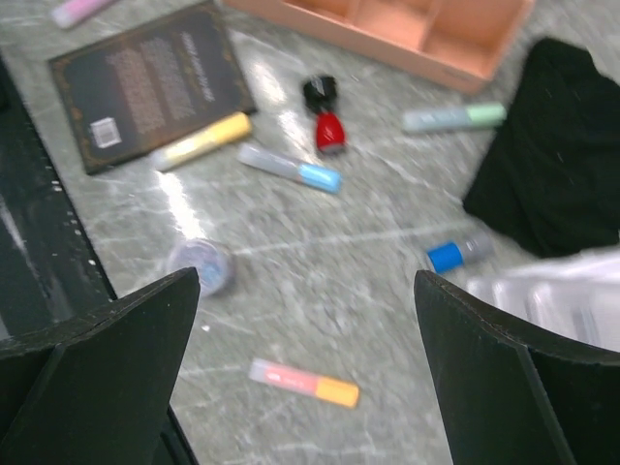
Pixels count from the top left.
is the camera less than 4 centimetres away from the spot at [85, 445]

no

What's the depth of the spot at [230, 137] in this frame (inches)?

16.8 inches or so.

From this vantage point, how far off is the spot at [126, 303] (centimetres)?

Roughly 10.3 centimetres from the viewpoint.

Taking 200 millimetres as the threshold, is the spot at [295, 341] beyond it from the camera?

yes

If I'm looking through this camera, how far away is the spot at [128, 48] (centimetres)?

About 44.2 centimetres from the camera.

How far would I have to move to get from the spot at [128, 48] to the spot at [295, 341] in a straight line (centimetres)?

I get 39.0 centimetres.

